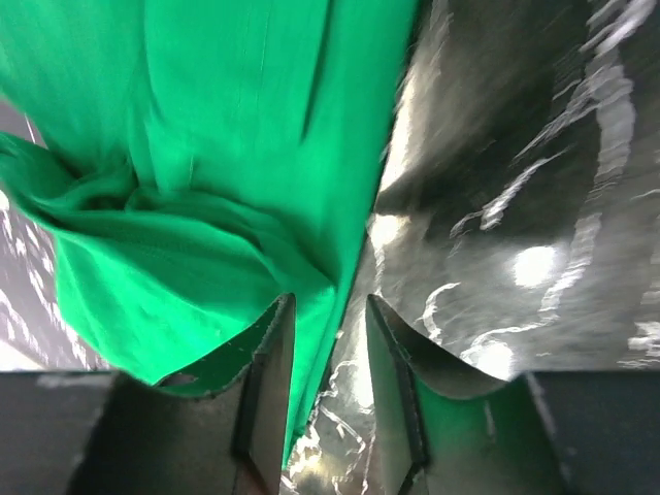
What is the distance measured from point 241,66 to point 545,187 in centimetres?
11.6

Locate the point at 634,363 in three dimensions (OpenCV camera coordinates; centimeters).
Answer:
(10.9, 4.1, 14.5)

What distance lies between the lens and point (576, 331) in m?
0.150

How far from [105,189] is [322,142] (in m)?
0.119

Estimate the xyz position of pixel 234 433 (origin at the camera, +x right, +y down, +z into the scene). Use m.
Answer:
(-0.015, 0.028, 0.061)

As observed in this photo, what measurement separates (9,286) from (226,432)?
52.2 cm

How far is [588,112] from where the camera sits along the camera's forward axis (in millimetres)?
114

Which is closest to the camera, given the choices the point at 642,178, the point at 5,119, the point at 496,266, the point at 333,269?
the point at 642,178

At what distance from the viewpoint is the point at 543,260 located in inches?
5.60

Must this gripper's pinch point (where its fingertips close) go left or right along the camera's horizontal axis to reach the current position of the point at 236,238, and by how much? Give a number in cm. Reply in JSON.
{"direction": "left", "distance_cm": 4.3}

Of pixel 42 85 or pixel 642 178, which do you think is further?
pixel 42 85

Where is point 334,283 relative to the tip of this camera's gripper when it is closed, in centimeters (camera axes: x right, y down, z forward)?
(0.2, -0.5, 4.1)

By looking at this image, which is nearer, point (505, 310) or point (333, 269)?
point (505, 310)

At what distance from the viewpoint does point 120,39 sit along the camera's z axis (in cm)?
16.9

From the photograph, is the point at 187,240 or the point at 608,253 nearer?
the point at 608,253

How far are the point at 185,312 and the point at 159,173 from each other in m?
0.086

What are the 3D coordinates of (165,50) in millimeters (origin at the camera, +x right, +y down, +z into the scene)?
(-66, -79, 156)

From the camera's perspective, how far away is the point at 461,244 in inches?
6.11

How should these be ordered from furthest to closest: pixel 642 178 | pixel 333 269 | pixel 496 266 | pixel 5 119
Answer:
pixel 5 119 > pixel 333 269 > pixel 496 266 > pixel 642 178

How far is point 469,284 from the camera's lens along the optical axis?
0.162m

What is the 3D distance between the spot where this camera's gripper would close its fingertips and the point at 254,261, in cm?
5.7

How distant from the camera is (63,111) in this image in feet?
0.671

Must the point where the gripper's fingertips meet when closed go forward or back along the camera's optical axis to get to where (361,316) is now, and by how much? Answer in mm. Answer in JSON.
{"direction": "forward", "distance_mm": 52}

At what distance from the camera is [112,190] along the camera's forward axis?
201 mm

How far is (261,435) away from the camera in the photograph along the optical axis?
0.271 feet

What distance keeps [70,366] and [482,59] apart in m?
0.561

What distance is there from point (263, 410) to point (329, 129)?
10.5cm
